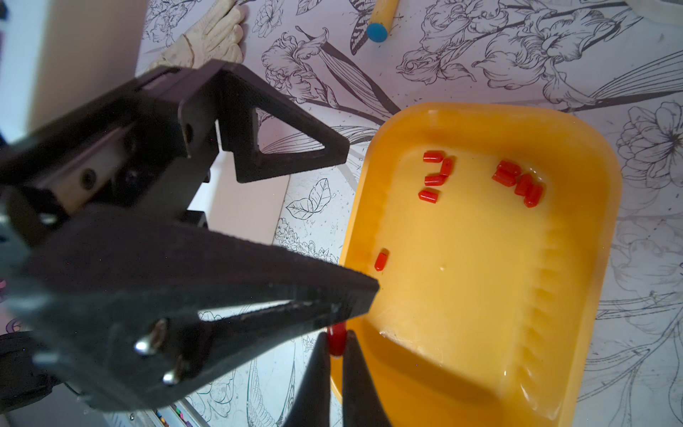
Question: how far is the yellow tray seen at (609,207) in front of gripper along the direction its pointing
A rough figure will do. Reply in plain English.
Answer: It's 7cm.

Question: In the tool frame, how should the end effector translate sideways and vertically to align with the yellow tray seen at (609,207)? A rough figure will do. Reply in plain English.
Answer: Move the gripper 17cm right and 2cm up.

